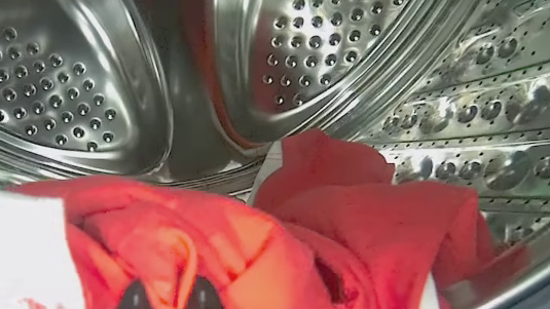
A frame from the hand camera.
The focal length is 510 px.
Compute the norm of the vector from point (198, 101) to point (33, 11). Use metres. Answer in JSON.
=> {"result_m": 0.137}
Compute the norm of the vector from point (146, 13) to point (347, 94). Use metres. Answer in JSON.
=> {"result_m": 0.165}
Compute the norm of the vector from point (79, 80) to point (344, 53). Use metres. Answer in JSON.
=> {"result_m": 0.201}
